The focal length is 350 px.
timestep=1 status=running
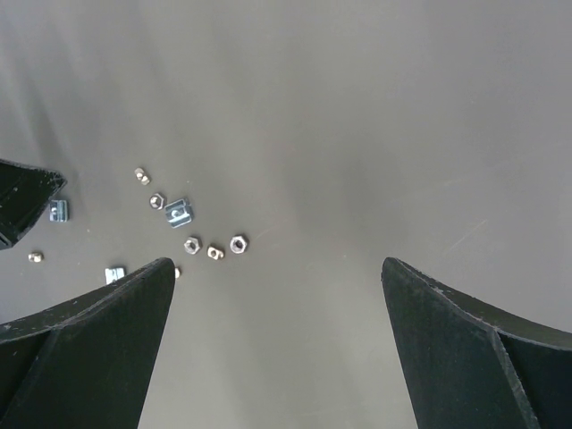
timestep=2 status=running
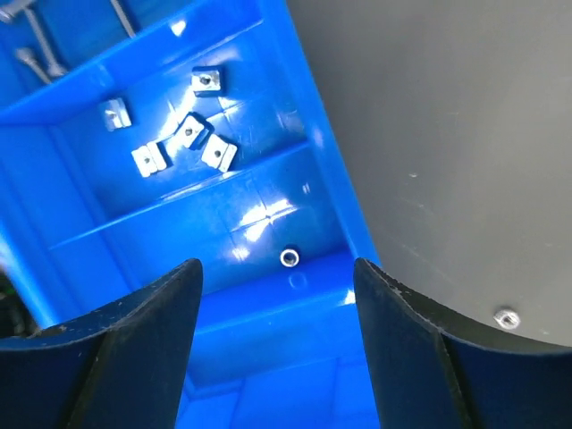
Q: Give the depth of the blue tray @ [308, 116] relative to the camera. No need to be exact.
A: 6 in
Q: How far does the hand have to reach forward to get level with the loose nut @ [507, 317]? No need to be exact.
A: 1 in
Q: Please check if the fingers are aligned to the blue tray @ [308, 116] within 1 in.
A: no
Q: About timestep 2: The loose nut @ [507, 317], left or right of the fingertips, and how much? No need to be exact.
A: right: 6 in
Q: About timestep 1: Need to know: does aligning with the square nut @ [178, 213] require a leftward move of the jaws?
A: yes
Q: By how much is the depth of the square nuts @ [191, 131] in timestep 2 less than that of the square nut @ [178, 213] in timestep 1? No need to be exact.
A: 2 in
